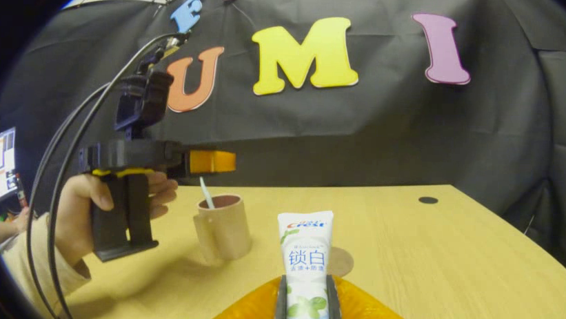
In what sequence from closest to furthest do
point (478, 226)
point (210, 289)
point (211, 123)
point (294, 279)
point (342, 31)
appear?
point (294, 279)
point (210, 289)
point (478, 226)
point (342, 31)
point (211, 123)

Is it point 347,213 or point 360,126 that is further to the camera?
point 360,126

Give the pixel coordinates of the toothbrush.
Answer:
(205, 192)

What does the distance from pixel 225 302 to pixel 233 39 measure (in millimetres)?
933

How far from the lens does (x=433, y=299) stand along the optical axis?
16.6 cm

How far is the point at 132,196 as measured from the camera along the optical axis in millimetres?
197

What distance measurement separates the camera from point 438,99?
1.665 feet

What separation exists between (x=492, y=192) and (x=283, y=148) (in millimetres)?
737

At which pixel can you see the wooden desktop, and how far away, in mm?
[455,258], 231 mm

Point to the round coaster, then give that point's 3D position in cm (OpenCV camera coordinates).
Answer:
[341,261], at (8.6, 17.4, 29.4)

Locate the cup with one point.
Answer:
(222, 227)

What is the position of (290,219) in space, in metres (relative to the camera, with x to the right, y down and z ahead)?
(0.005, 0.053, 0.169)

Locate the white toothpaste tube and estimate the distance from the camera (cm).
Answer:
[305, 272], 12.0 cm

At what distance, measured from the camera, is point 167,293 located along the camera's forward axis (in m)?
0.23

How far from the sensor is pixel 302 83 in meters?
0.66

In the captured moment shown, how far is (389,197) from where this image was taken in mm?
537

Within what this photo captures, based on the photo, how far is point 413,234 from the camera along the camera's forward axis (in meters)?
0.33

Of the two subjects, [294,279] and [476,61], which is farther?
[476,61]

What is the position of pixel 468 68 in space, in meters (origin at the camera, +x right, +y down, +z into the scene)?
(0.535, -0.340, 0.430)

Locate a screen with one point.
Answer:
[0, 161]

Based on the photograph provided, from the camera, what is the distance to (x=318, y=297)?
10.0 cm

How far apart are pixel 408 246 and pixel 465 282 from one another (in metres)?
0.13

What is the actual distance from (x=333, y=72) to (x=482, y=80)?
48.7 centimetres
